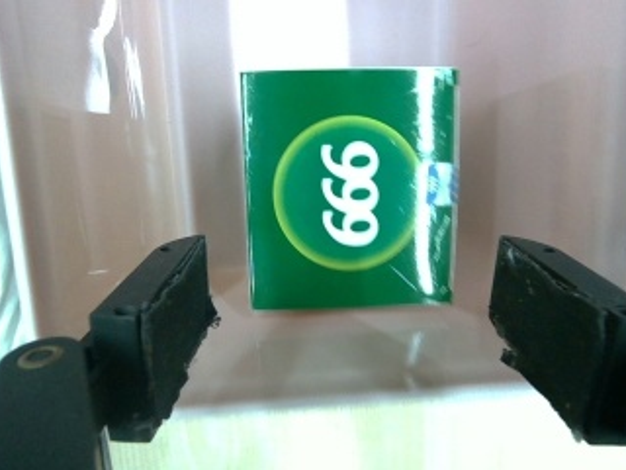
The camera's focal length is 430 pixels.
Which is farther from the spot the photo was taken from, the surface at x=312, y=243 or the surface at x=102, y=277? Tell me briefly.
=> Looks like the surface at x=102, y=277.
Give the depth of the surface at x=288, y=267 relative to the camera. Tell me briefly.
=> Close to 0.153 m.
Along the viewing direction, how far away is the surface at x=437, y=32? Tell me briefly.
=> The surface at x=437, y=32 sits about 0.212 m away.
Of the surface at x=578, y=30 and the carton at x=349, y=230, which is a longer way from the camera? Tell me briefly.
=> I think the surface at x=578, y=30.
